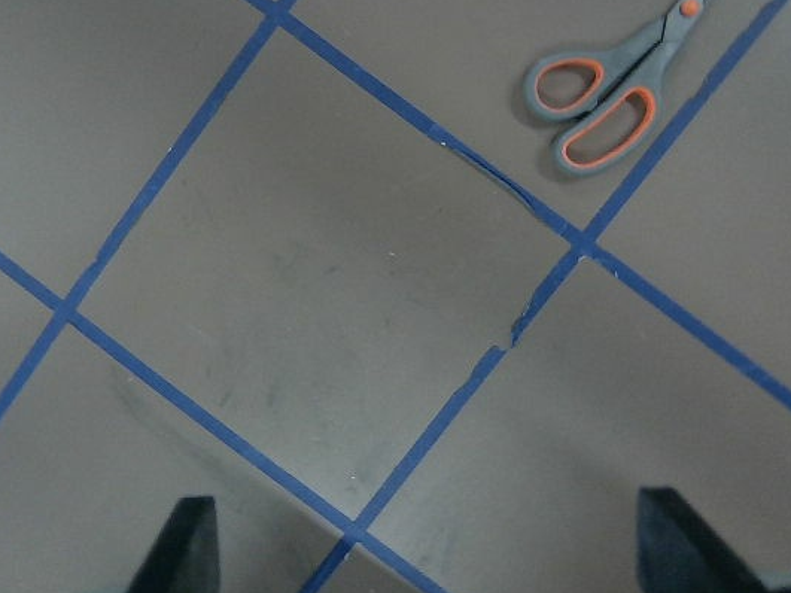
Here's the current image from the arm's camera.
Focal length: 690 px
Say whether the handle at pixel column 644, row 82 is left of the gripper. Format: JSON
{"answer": false}
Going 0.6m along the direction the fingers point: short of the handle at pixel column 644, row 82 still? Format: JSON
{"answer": false}
